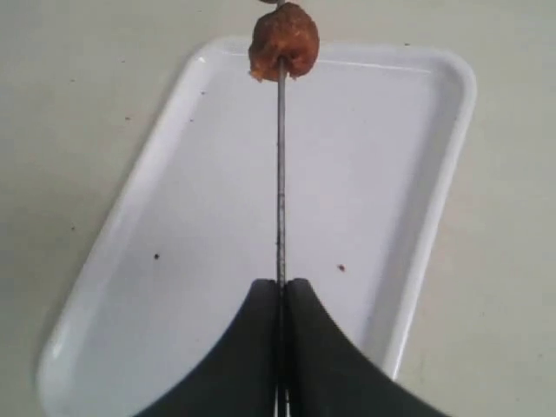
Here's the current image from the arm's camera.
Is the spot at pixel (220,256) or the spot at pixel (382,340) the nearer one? the spot at pixel (382,340)
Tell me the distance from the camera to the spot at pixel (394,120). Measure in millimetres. 238mm
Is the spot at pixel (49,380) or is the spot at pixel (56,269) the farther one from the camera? the spot at pixel (56,269)
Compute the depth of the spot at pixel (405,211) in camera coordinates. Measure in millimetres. 217mm
